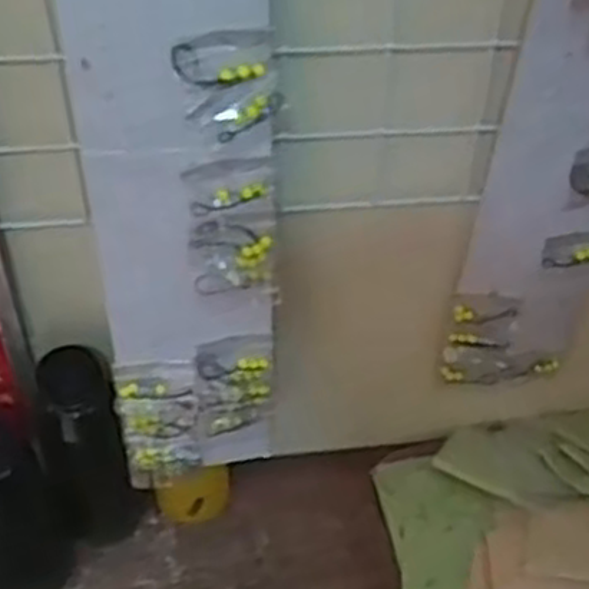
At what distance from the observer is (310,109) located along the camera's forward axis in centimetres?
57.4

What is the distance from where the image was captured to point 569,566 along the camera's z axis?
2.406 feet

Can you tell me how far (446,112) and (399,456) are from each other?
34.4cm

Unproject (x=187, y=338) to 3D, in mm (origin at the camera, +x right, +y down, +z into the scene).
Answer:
(-66, 28, 632)

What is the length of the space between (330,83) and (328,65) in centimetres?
1.3

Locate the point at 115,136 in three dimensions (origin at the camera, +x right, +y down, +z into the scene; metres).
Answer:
(-0.089, -0.079, 0.523)

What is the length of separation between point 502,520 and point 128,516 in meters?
0.297

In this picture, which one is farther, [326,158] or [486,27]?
[326,158]

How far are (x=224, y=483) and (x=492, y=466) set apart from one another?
0.218 m

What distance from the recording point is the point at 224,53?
50.2 cm

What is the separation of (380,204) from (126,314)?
0.171 metres

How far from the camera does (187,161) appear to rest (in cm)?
53.7

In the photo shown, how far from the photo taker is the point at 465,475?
812mm

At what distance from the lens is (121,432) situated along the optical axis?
0.689 m

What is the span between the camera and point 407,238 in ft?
2.160

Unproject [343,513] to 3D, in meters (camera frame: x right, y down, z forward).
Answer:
(0.039, 0.178, 0.808)

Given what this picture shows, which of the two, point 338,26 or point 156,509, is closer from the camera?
point 338,26

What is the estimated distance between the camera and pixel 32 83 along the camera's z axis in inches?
22.14

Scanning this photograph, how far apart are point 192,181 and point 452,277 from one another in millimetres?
220

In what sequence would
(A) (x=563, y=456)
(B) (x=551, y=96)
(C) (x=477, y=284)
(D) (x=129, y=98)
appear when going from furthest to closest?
1. (A) (x=563, y=456)
2. (C) (x=477, y=284)
3. (B) (x=551, y=96)
4. (D) (x=129, y=98)

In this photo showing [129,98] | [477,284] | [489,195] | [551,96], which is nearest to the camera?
[129,98]

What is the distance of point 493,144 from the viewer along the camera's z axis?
0.600 meters

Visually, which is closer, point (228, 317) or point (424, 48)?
point (424, 48)
